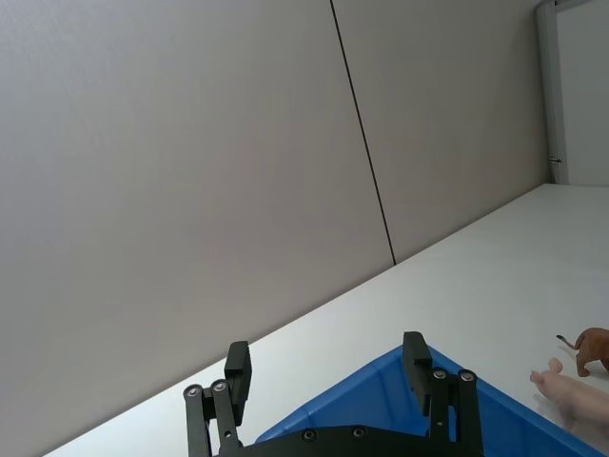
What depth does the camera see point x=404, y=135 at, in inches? 24.5 in.
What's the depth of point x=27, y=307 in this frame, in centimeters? 41.6 cm.
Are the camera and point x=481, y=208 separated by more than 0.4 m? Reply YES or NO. YES.
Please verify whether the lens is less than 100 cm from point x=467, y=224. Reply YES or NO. YES.
